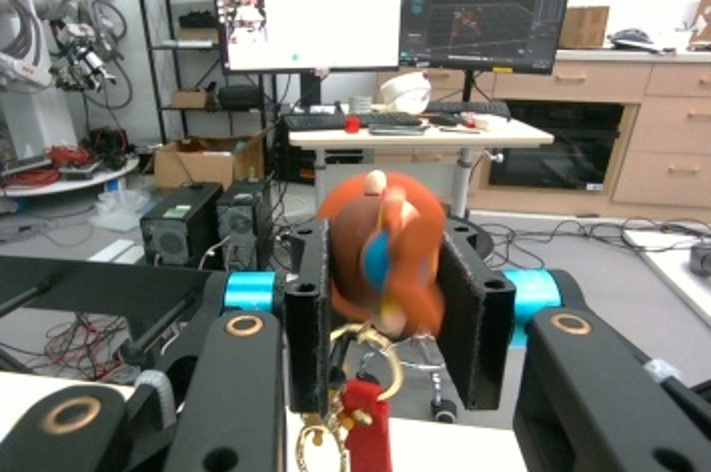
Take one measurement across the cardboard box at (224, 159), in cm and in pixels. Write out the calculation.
Physical span ≈ 61.1 cm
Edges: (156, 167), (263, 156)
Span in the image = √((263 − 156)² + (167 − 156)²) = 108 px
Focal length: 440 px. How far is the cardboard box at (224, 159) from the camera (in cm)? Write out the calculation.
Distance from the camera = focal length × physical span ÷ span in the image = 440 × 61.1 ÷ 108 = 248.9 cm
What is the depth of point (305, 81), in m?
1.594
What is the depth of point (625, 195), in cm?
224.7
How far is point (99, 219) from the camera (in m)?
2.311
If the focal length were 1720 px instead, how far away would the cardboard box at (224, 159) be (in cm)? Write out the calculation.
Distance from the camera = focal length × physical span ÷ span in the image = 1720 × 61.1 ÷ 108 = 973.1 cm
